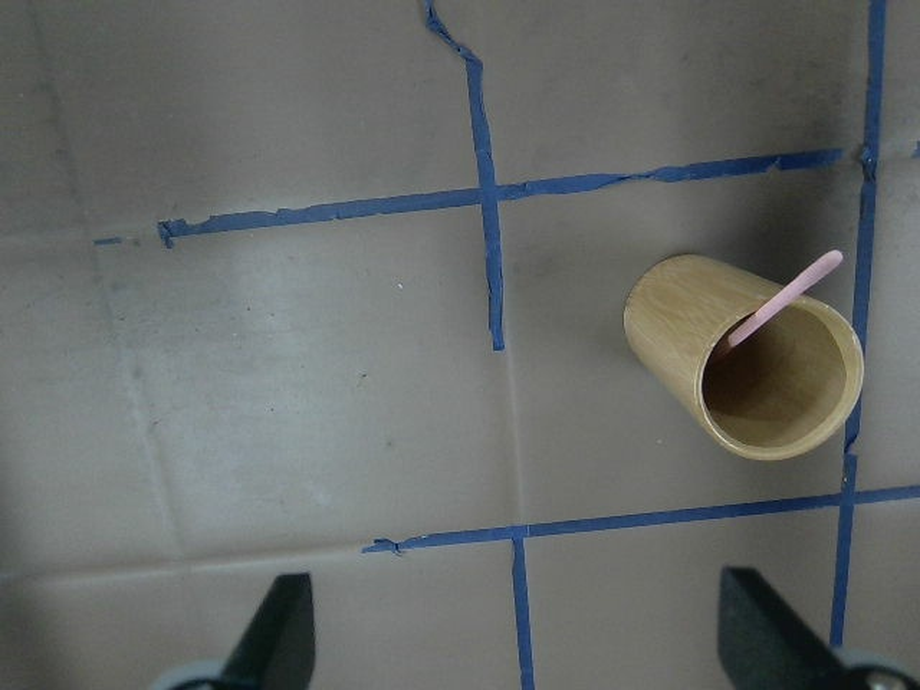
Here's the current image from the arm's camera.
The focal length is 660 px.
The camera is 16 inches above the tabletop.
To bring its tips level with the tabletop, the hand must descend 11 inches.
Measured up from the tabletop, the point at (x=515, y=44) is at 0 inches.
